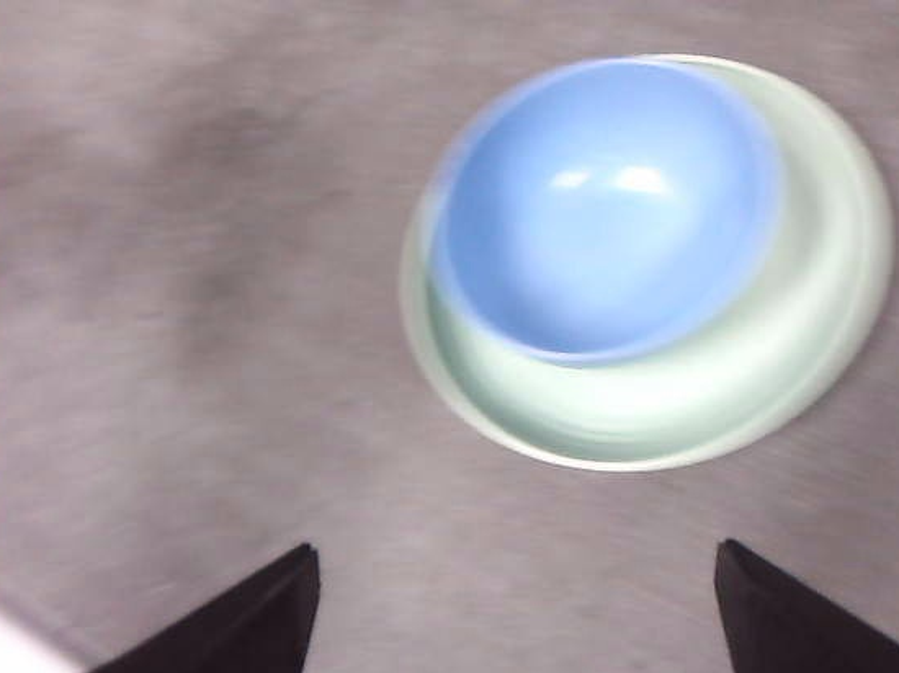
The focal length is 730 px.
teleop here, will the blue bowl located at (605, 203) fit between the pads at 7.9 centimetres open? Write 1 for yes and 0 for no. 0
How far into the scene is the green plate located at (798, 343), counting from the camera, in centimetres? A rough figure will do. 31 centimetres
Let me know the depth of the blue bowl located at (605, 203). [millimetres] 362 millimetres
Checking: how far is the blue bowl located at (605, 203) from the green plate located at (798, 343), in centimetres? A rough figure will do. 12 centimetres
